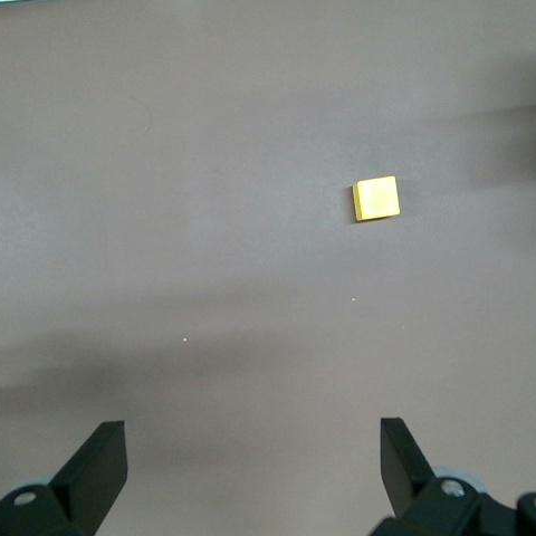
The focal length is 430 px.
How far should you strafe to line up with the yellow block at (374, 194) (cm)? right: 13.3 cm
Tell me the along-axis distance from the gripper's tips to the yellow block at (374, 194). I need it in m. approx. 0.402 m
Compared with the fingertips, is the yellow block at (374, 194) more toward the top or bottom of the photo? top
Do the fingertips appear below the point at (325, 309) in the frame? yes
